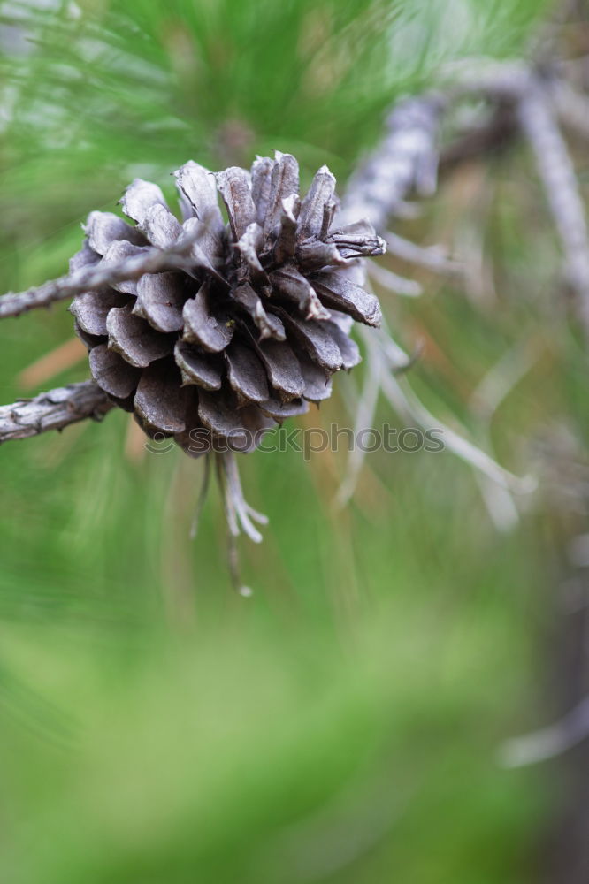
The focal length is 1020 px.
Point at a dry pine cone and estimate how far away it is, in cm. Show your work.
Location: (227, 304)
Endpoints: (113, 400), (336, 206)
Span in pixels = √((336 − 113)² + (400 − 206)²) = 296 px
Real span ≈ 5.2 cm
Distance from the camera = focal length × real span ÷ span in pixels = 1020 × 5.2 ÷ 296 = 17.9 cm
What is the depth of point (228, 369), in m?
0.180
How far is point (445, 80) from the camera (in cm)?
27.3
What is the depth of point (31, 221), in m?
0.265
